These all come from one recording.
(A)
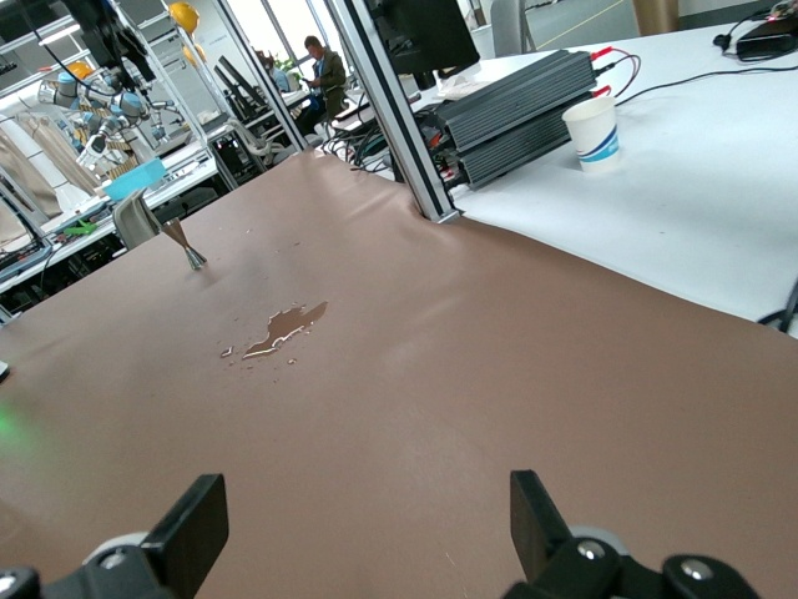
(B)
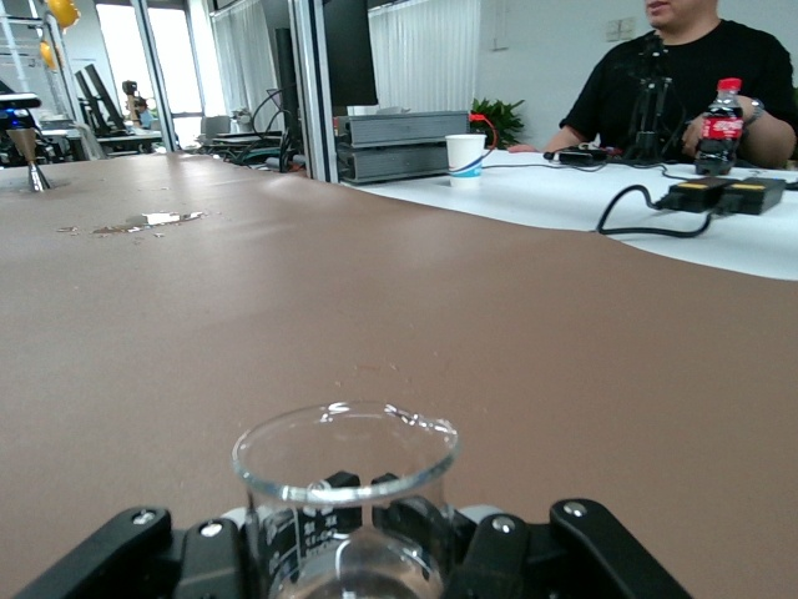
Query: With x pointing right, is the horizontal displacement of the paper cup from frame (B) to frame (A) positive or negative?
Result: Positive.
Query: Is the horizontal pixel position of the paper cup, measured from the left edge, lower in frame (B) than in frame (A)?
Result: Yes.
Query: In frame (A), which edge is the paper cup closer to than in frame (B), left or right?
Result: Right.
